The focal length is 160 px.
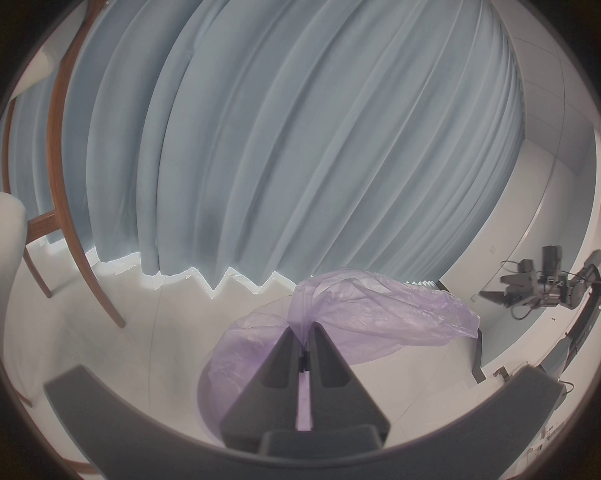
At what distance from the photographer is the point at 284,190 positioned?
0.486 meters

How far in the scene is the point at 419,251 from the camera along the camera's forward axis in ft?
3.550

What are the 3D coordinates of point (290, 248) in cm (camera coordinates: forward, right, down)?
(71.4, -4.4, 3.6)

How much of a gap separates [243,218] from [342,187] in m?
0.373

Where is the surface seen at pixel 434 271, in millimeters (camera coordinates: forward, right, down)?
(1571, 1602, 374)

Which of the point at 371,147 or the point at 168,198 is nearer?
the point at 168,198

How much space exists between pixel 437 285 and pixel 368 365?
2.265 meters

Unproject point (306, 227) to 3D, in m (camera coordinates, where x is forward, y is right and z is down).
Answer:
(0.654, 0.025, -0.054)

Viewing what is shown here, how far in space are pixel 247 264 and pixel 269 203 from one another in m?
0.279

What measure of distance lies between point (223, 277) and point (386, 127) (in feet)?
2.768

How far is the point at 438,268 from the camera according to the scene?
5.182 feet

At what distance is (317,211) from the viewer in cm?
61.6

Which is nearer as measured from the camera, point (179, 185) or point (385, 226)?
point (179, 185)

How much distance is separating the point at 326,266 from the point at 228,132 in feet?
2.318

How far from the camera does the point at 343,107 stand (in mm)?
351

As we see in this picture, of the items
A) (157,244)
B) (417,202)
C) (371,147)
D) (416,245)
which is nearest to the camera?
(157,244)

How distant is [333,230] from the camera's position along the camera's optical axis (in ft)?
2.026

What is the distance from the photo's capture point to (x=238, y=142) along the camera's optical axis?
333mm

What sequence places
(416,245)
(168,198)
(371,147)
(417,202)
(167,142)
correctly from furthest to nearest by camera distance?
(416,245) > (417,202) > (371,147) > (168,198) > (167,142)

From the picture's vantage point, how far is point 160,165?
11.28 inches

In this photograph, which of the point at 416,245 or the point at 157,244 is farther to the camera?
the point at 416,245

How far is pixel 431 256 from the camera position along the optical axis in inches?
48.91

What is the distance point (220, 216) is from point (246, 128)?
237 millimetres
